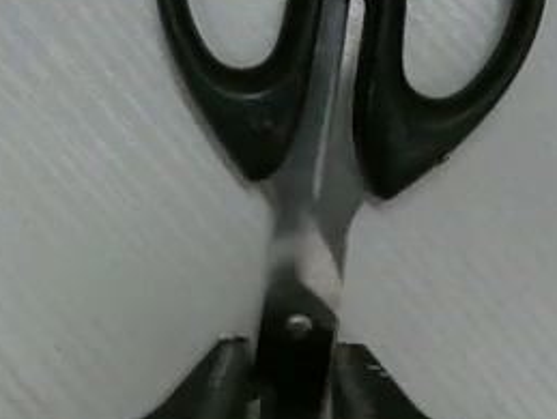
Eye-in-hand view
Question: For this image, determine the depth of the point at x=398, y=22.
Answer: ~14.1 cm

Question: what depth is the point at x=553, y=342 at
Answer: ~15.2 cm

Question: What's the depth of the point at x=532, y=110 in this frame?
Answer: ~14.8 cm

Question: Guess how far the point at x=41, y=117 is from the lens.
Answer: ~14.5 cm

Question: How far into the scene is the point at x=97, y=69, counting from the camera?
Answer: ~14.5 cm

